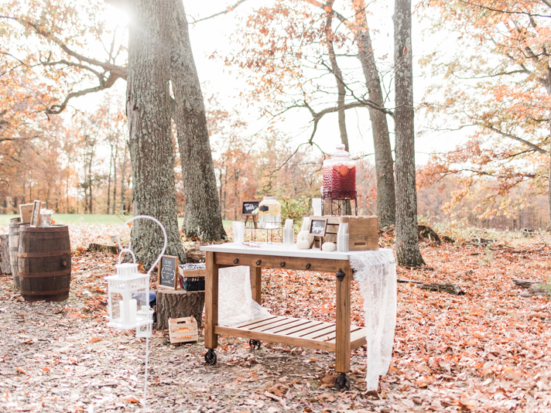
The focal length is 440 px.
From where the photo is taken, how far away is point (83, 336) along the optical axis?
4.62 m

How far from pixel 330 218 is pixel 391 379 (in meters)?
1.41

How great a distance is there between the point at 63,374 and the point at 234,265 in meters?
1.71

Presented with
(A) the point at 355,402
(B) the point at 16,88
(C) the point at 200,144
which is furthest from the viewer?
(B) the point at 16,88

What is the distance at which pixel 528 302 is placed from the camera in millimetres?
6270

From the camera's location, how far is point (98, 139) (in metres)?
30.2

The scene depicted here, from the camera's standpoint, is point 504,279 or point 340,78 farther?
point 340,78

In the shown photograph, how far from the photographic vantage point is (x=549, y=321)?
17.3 feet

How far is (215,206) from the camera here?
9.45 meters

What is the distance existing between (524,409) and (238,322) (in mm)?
2353

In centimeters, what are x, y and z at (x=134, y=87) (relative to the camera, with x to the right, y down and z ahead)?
(-209, -176, 650)

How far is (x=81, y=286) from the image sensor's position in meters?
6.34

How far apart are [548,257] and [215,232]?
7.80 metres

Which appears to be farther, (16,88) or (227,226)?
(227,226)

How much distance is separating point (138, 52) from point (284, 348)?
4.75 meters

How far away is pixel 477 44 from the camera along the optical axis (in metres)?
14.6

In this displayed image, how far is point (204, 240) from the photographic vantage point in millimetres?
9095

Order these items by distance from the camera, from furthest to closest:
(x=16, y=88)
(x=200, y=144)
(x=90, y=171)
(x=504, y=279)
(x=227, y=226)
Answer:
1. (x=90, y=171)
2. (x=227, y=226)
3. (x=16, y=88)
4. (x=200, y=144)
5. (x=504, y=279)

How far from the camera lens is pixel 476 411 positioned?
9.90 feet

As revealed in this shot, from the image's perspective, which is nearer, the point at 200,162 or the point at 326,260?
the point at 326,260

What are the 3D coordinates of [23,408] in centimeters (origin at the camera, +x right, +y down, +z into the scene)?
(-173, 139, 300)

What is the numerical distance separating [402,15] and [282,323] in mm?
6712

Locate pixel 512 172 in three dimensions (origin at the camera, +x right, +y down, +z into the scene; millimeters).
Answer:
(7626, -1083, 14471)
